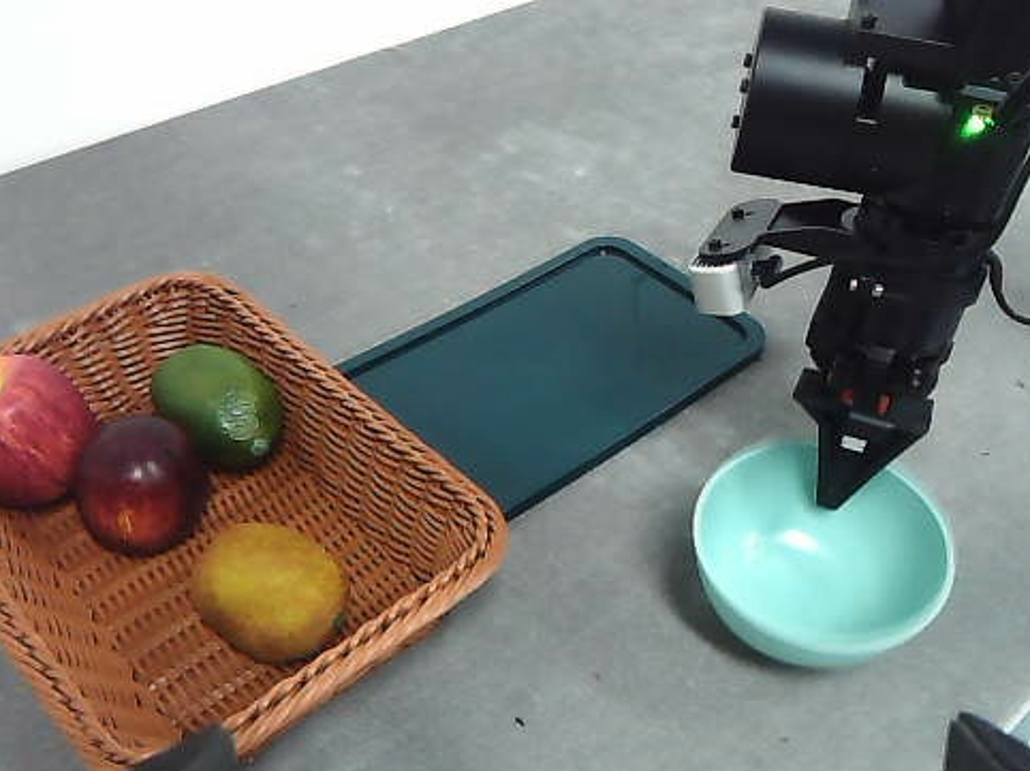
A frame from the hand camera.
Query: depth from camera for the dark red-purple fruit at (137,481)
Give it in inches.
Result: Approx. 18.0 inches.
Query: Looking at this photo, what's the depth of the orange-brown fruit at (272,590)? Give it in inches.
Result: Approx. 16.8 inches.
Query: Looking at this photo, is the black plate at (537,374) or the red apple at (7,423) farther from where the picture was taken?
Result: The black plate.
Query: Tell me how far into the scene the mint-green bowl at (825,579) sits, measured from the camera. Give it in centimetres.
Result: Approx. 49.9 centimetres.
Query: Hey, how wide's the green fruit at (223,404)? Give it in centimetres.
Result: Approx. 4.9 centimetres.
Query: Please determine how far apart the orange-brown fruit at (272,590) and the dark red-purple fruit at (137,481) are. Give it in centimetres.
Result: Approx. 9.4 centimetres.
